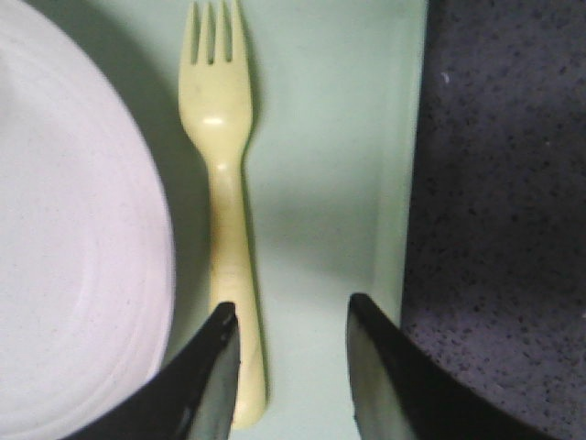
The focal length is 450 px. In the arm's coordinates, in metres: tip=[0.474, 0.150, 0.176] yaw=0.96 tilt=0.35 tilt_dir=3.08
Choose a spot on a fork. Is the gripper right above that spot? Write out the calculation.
Fork: at (214, 80)
Spot straight below the gripper: (327, 284)
Gap right in the picture ≈ -0.038 m
Gap up in the picture ≈ 0.076 m
Picture right, in the arm's axes = (cos(yaw), sin(yaw)) = (cos(0.96), sin(0.96)) = (0.574, 0.819)
Picture up, in the arm's axes = (-sin(yaw), cos(yaw)) = (-0.819, 0.574)
Move = gap right × picture right + gap up × picture up = -0.038 × (0.574, 0.819) + 0.076 × (-0.819, 0.574) = (-0.084, 0.013) m
Target = tip + move = (0.474, 0.150) + (-0.084, 0.013) = (0.390, 0.163) m
Distance to move = √((-0.084)² + 0.013²) = 0.085 m
Lined up (within 0.02 m)? 0.085 ≥ 0.02, so no
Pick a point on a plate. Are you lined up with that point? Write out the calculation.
Plate: at (86, 257)
Spot straight below the gripper: (327, 284)
Gap right in the picture ≈ -0.092 m
Gap up in the picture ≈ 0.013 m
Picture right, in the arm's axes = (cos(yaw), sin(yaw)) = (cos(0.96), sin(0.96)) = (0.574, 0.819)
Picture up, in the arm's axes = (-sin(yaw), cos(yaw)) = (-0.819, 0.574)
Move = gap right × picture right + gap up × picture up = -0.092 × (0.574, 0.819) + 0.013 × (-0.819, 0.574) = (-0.063, -0.068) m
Target = tip + move = (0.474, 0.150) + (-0.063, -0.068) = (0.411, 0.082) m
Distance to move = √((-0.063)² + (-0.068)²) = 0.093 m
Lined up (within 0.02 m)? 0.093 ≥ 0.02, so no
